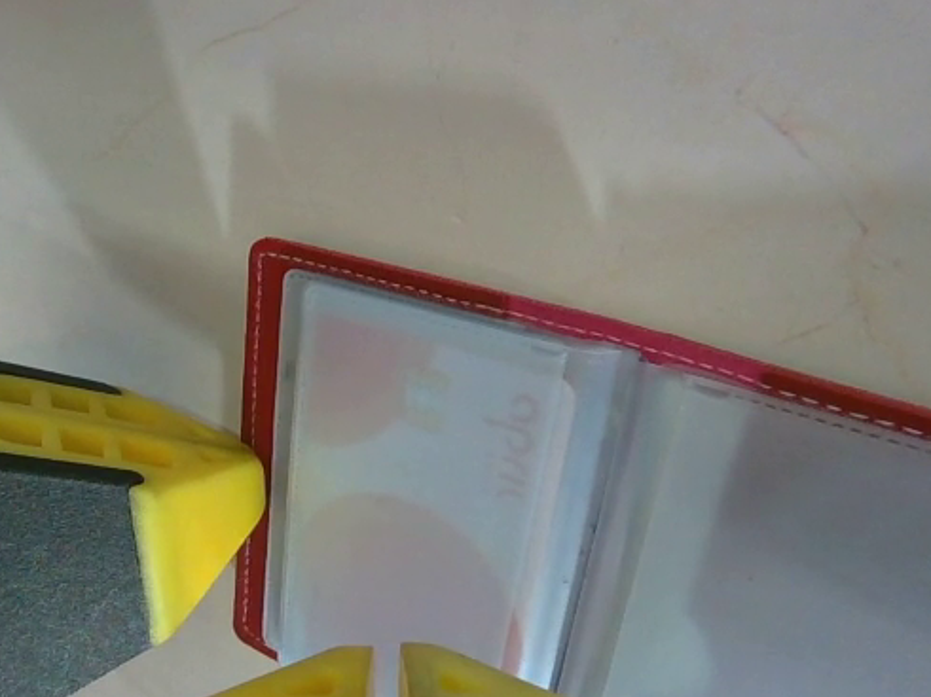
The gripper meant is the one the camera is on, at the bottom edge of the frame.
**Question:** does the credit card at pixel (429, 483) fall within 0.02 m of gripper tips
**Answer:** no

